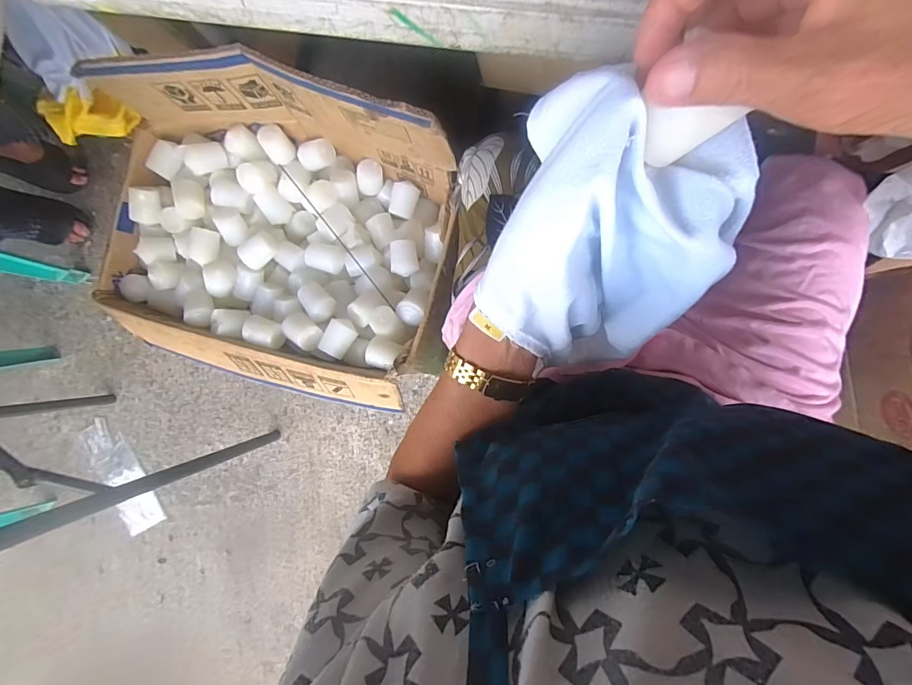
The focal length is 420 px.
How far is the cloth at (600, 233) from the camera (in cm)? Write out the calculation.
Edges: (632, 76), (543, 364)
Real span ~ 16.4 cm
Span in pixels = sqrt((632 - 543)**2 + (364 - 76)**2) = 301 px
Depth = focal length * real span / span in pixels = 420 * 16.4 / 301 = 22.9 cm
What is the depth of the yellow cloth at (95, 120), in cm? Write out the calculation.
Edges: (49, 126), (137, 113)
Real span ~ 17.1 cm
Span in pixels = sqrt((137 - 49)**2 + (126 - 113)**2) = 89 px
Depth = focal length * real span / span in pixels = 420 * 17.1 / 89 = 80.7 cm
